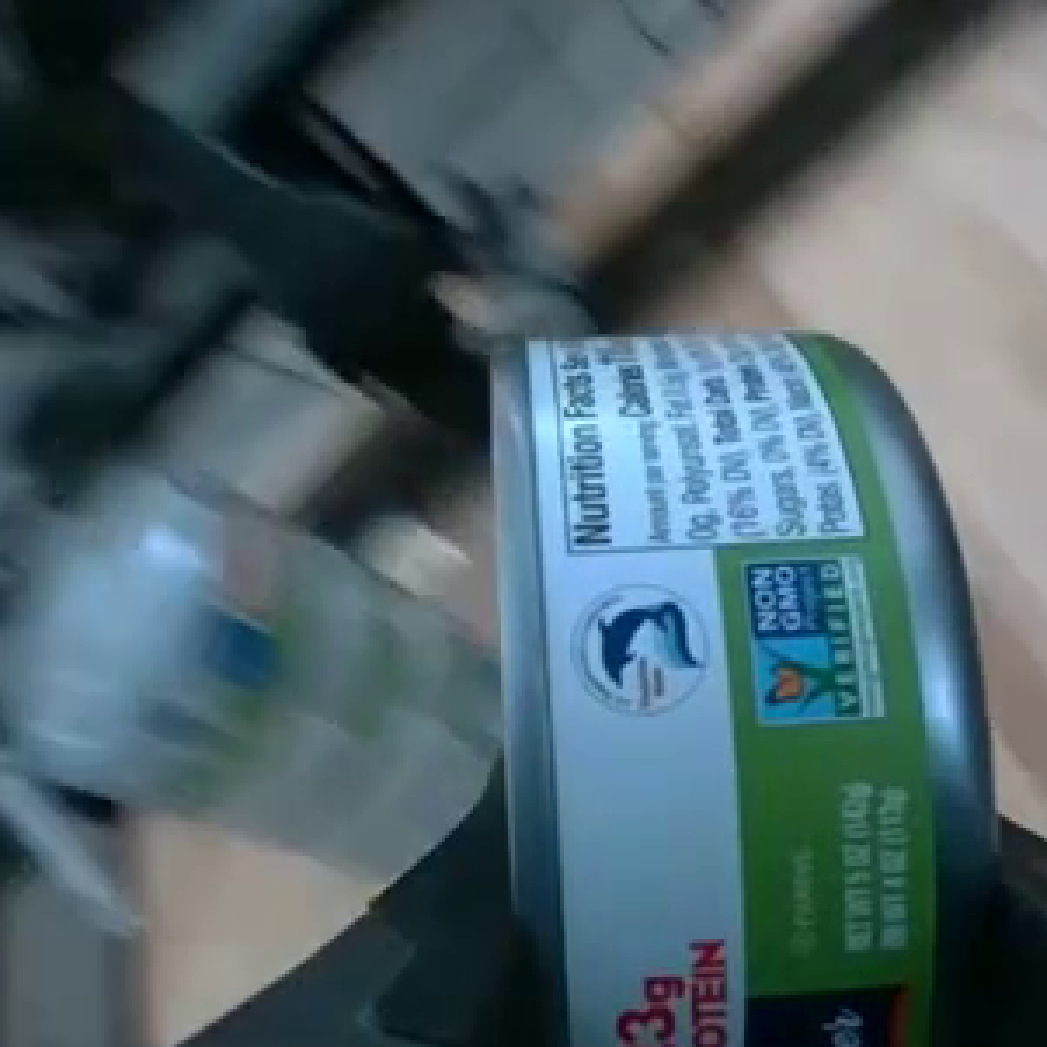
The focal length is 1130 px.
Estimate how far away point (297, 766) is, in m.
0.276
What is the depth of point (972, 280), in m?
0.514
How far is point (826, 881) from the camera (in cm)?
7.7
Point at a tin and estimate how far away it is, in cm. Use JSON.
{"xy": [742, 777], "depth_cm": 7.7}
